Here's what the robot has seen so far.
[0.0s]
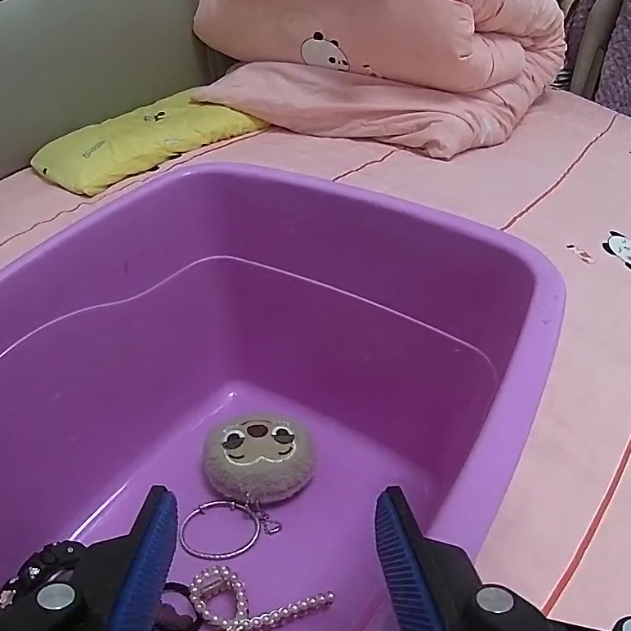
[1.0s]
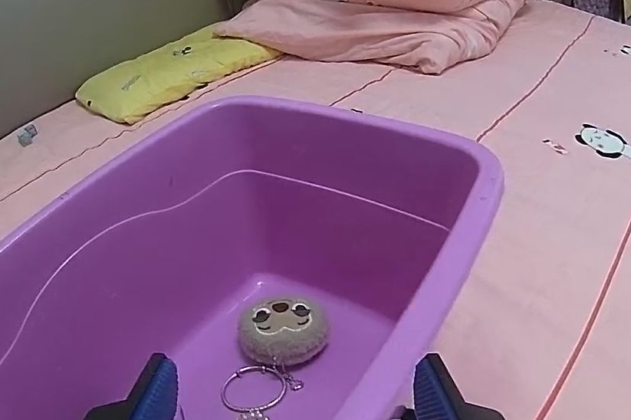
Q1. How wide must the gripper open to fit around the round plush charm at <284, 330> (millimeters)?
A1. about 76 millimeters

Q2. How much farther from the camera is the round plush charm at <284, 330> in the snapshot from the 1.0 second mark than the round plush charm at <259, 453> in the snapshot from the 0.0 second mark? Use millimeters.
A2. 54 millimeters

